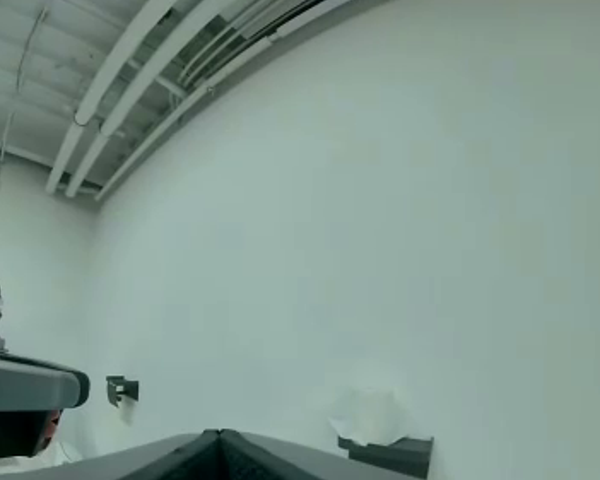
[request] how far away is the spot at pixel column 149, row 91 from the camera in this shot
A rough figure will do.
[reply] 1.52 m
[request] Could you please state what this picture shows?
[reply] The picture shows a wide-angle indoor view of a large pale wall with two dark fixtures low down, pipes overhead, and dark grey equipment at the lower and left edges.
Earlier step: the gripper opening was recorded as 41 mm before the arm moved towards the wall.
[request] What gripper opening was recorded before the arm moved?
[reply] 41 mm
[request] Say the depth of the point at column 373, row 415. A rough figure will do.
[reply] 0.46 m
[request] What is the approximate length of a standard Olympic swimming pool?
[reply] A standard Olympic swimming pool is 50 metres long.
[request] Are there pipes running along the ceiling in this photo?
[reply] Yes, several pipes run along the ceiling.
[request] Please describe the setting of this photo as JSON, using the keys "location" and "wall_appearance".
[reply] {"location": "indoors", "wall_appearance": "plain and pale"}
